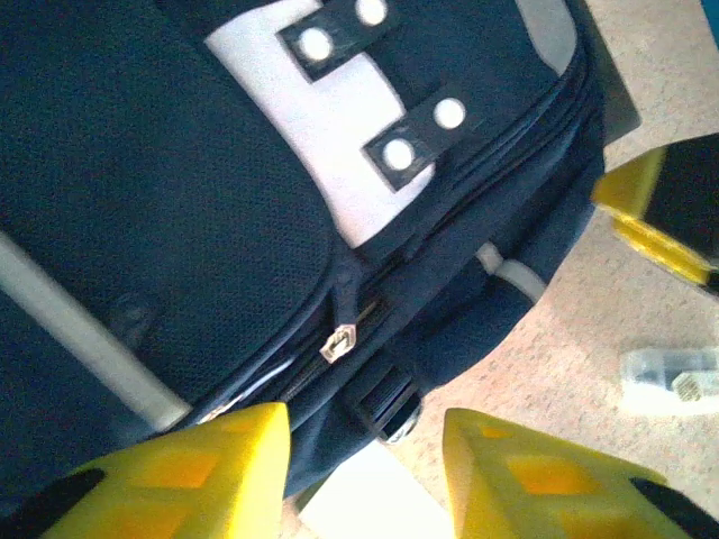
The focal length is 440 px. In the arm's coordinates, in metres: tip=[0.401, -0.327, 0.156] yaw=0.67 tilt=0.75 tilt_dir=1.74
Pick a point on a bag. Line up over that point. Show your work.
Bag: pixel (169, 191)
Spot straight below the gripper: (272, 388)
Offset right in the picture ≈ -0.044 m
Offset up in the picture ≈ 0.072 m
Picture right, in the arm's axes = (cos(yaw), sin(yaw)) = (cos(0.67), sin(0.67)) = (0.784, 0.621)
Picture up, in the arm's axes = (-sin(yaw), cos(yaw)) = (-0.621, 0.784)
Move = offset right * picture right + offset up * picture up = -0.044 * (0.784, 0.621) + 0.072 * (-0.621, 0.784) = (-0.079, 0.029) m
Target = tip + move = (0.401, -0.327) + (-0.079, 0.029) = (0.322, -0.298) m
Length of the move = sqrt((-0.079)^2 + 0.029^2) = 0.084 m
Already lined up (within 0.02 m)? 0.084 >= 0.02, so no
